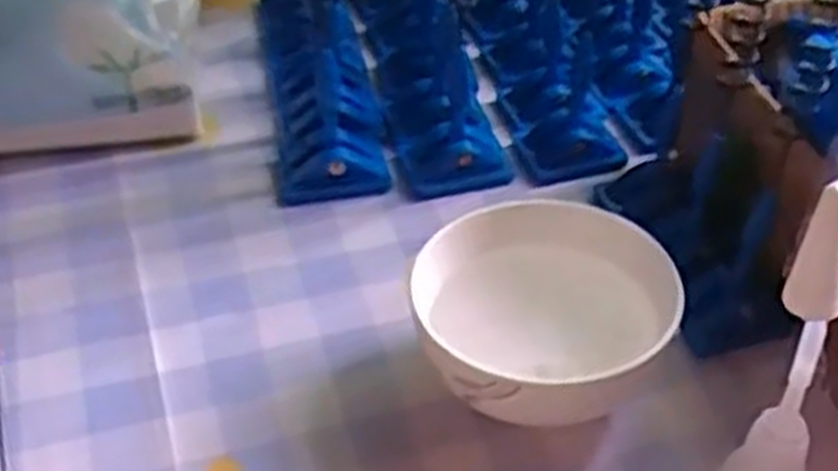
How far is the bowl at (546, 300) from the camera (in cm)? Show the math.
Opposite edges: (410, 309), (684, 309)
Physical size: about 9.5 cm
Size in pixels = 684 - 410 = 274 px
Focal length: about 1100 px
Distance = focal length * physical size / size in pixels = 1100 * 9.5 / 274 = 38.1 cm
